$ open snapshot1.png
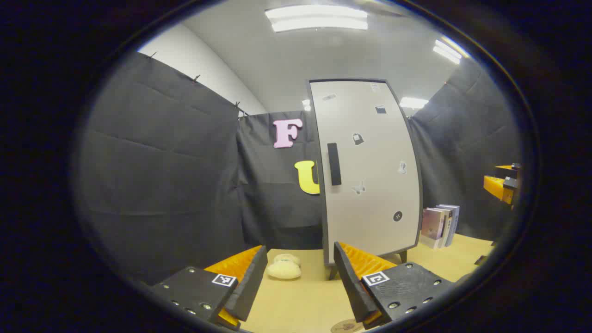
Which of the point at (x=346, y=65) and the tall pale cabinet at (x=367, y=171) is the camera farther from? point at (x=346, y=65)
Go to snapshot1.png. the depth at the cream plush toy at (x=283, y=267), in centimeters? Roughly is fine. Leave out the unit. 48
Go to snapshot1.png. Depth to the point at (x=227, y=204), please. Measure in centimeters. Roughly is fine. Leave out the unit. 101
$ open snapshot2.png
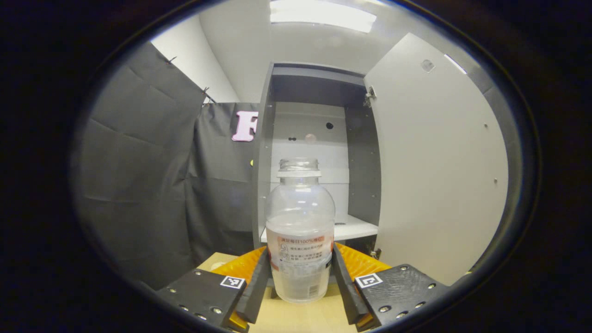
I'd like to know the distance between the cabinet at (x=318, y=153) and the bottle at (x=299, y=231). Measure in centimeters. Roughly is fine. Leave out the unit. 60
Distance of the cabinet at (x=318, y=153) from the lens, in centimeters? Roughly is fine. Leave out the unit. 67
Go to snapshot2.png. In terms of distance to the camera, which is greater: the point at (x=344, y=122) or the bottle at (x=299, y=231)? point at (x=344, y=122)
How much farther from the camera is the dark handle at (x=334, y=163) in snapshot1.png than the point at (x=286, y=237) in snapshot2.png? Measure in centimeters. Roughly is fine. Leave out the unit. 34
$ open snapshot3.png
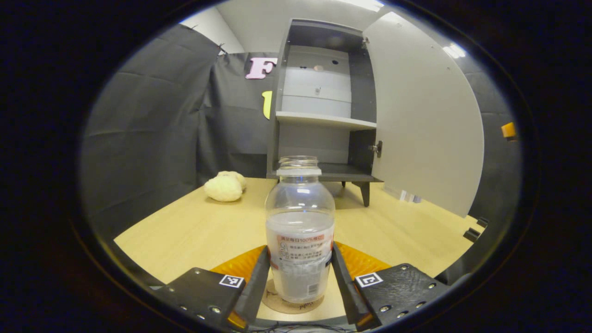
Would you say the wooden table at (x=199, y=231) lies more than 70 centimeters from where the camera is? No
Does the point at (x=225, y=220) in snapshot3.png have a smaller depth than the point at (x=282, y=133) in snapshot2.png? Yes
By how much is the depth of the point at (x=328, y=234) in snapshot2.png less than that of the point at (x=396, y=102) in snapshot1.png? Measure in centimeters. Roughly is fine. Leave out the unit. 36
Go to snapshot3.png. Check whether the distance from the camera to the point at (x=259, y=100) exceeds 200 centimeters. No
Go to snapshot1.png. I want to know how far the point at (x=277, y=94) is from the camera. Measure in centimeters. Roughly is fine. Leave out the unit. 288
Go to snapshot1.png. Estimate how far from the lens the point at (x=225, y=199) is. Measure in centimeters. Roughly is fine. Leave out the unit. 101
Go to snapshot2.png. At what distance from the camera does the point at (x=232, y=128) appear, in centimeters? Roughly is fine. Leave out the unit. 118
